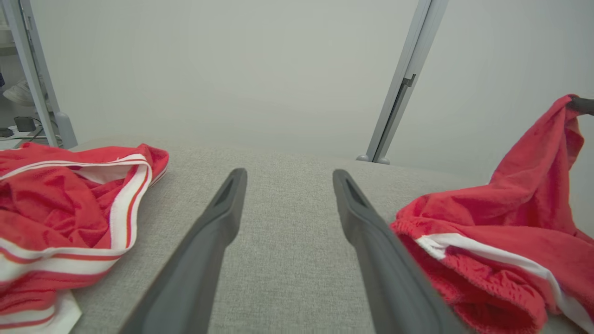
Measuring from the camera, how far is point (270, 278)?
192mm

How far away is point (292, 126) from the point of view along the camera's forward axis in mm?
695

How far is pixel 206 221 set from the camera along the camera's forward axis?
2.94 inches

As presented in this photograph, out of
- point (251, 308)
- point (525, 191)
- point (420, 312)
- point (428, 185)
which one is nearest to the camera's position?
point (420, 312)

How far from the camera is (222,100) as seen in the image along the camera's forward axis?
663 mm

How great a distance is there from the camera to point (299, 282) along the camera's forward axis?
0.192m

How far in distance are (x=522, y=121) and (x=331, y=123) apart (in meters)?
0.581

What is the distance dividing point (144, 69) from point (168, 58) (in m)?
0.082

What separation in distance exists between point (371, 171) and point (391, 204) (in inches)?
3.88

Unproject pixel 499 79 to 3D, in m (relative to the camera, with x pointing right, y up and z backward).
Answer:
(0.560, 0.219, -0.611)

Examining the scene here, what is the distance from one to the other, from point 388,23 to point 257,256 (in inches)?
24.02

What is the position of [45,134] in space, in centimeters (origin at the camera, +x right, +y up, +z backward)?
(-81.3, 7.8, -69.6)

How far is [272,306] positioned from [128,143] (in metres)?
0.349

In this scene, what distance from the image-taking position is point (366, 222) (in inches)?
2.99

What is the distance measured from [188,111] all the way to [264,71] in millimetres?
262

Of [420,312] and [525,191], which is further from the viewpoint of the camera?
[525,191]

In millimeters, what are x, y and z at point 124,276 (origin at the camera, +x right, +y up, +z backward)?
(-137, -94, -175)

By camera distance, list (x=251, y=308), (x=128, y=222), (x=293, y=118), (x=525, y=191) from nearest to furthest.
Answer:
(x=251, y=308), (x=128, y=222), (x=525, y=191), (x=293, y=118)

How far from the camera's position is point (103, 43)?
59.5cm

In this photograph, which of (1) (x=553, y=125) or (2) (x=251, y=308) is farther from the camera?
(1) (x=553, y=125)

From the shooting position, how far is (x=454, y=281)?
0.178m

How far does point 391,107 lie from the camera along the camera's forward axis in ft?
2.177

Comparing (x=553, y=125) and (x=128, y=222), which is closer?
(x=128, y=222)
